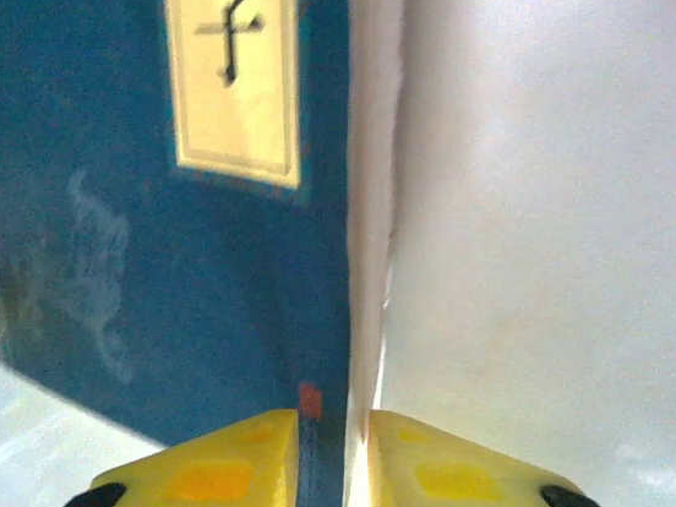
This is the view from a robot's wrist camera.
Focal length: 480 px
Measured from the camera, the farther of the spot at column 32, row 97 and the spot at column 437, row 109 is the spot at column 32, row 97.
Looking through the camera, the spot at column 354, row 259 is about 8.0 cm away.
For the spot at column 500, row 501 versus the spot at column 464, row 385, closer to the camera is the spot at column 500, row 501.
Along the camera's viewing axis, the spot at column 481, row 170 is 7.8 cm out.
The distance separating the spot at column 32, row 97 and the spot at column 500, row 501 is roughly 11.9 cm.
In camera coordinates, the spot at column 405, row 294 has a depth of 9.0 cm.
